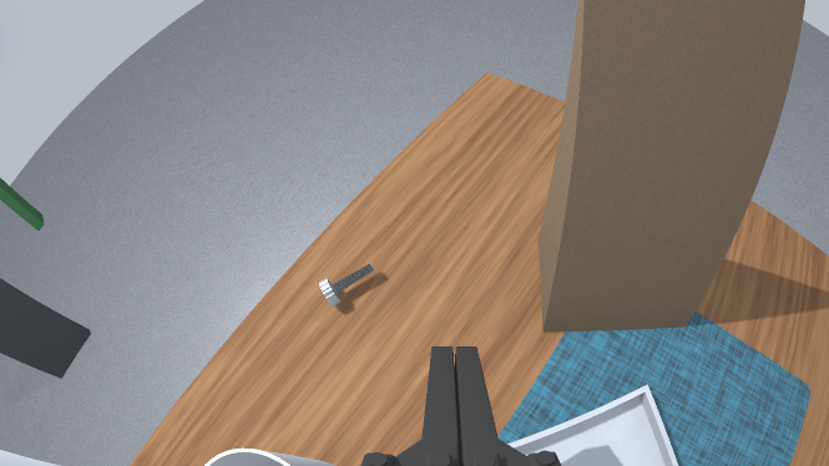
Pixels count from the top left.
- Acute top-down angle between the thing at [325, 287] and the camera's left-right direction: 30 degrees
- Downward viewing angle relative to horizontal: 57 degrees
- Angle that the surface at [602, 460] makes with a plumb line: 90 degrees
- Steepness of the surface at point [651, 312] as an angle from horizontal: 72 degrees
